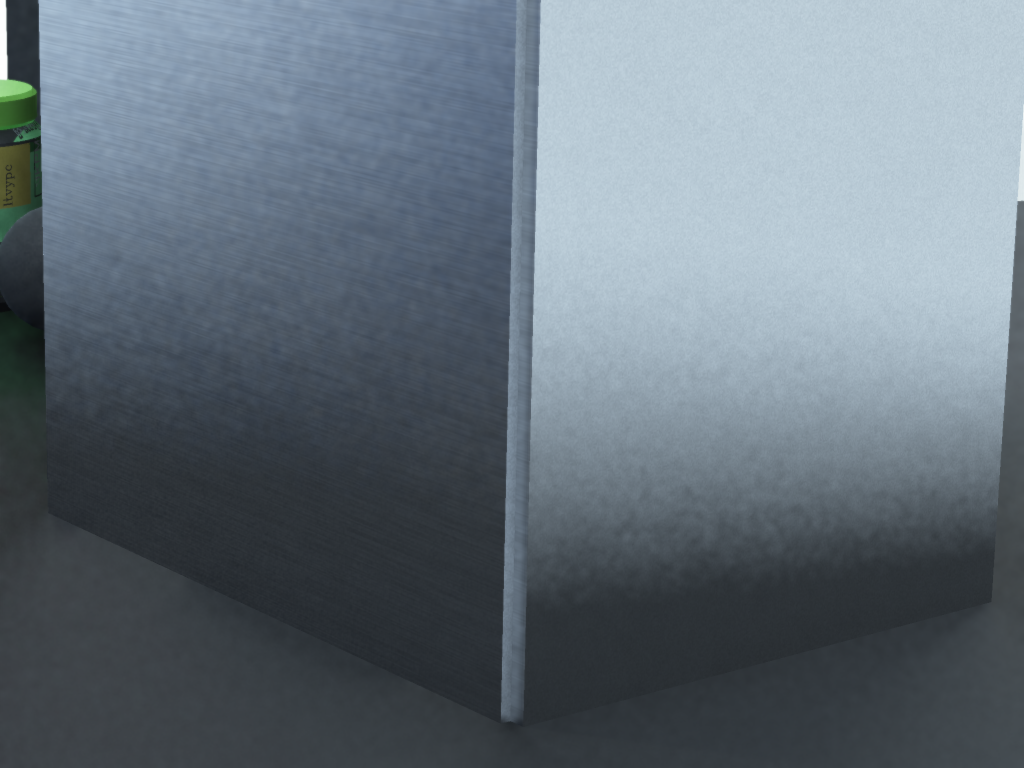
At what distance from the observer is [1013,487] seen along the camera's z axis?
1.066 metres

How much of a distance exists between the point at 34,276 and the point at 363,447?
0.429 m

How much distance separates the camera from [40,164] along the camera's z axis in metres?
1.314

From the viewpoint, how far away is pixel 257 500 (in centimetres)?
90.1

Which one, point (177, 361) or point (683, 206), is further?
point (177, 361)

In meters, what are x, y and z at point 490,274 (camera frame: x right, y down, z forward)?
(-0.006, -0.030, 0.792)

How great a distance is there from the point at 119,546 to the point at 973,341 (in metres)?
0.292

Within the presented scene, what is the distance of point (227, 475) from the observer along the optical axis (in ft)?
2.993

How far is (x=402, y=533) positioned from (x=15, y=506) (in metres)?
0.224

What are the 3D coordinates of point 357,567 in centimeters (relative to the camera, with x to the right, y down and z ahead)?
(-4.6, 5.5, 86.2)

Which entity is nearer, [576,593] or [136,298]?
[576,593]

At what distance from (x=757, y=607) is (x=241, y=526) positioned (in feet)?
0.545

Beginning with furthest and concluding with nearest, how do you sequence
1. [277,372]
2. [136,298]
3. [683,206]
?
[136,298] → [277,372] → [683,206]

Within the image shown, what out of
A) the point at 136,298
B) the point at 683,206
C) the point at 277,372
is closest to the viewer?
the point at 683,206

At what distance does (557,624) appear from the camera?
0.815m

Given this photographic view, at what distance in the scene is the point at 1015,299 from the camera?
1386 mm

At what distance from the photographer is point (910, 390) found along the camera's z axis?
888 mm

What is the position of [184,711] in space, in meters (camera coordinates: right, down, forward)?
(-0.093, 0.093, 0.821)

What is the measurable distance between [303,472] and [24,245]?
406mm

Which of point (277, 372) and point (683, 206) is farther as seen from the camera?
point (277, 372)

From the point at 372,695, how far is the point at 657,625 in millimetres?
85

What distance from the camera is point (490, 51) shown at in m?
0.779

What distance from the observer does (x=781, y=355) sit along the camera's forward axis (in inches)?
33.45
